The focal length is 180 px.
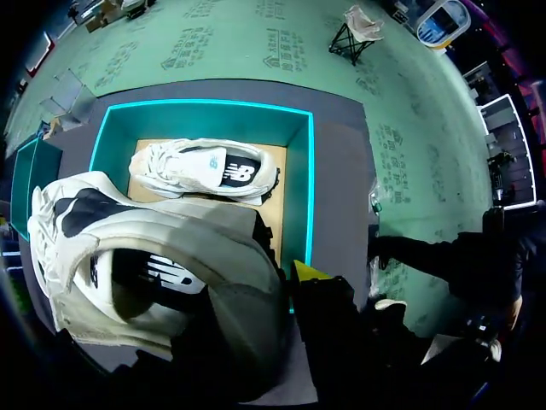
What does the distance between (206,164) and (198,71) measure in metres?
1.462

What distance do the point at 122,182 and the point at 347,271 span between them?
559 mm

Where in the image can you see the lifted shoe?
(144, 255)

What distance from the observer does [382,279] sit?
1273mm

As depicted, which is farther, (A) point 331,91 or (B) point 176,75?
(A) point 331,91

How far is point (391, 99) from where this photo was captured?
5.349 ft

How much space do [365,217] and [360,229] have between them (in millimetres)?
34

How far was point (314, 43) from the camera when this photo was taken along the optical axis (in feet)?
4.941

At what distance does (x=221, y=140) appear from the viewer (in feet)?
0.849

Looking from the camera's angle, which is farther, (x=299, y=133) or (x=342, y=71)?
(x=342, y=71)

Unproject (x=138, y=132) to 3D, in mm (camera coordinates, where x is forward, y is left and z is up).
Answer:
(283, 292, 134)

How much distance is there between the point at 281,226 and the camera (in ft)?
1.209

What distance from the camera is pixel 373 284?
3.988 ft

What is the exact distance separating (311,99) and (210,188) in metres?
1.383

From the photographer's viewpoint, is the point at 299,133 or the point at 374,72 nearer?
the point at 299,133

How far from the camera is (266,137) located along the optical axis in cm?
34.3

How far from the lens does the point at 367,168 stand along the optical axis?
44.0 cm

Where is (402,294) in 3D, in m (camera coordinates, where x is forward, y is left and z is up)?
(1.316, -1.288, -1.002)
